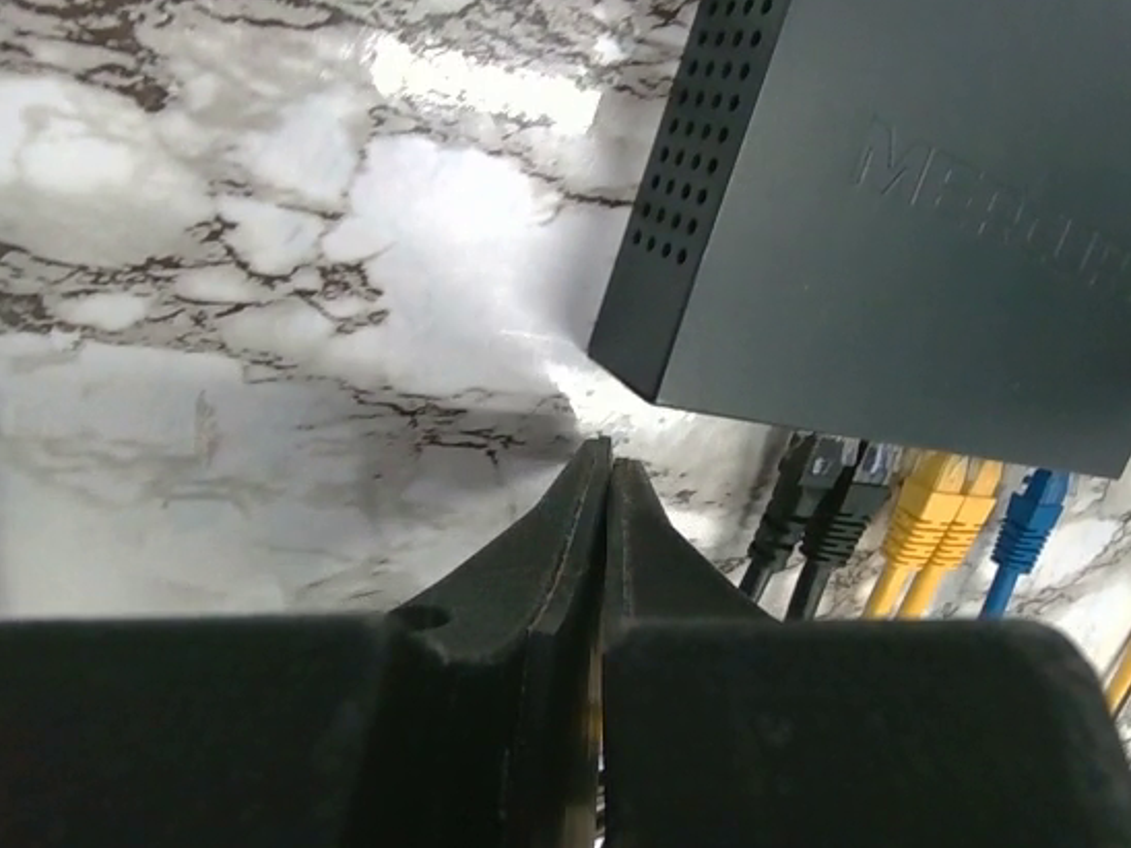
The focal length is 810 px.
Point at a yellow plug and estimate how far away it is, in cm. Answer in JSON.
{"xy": [931, 500], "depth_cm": 19.3}
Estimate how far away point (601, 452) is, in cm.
13.7
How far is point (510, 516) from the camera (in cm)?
15.5
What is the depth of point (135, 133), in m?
0.105
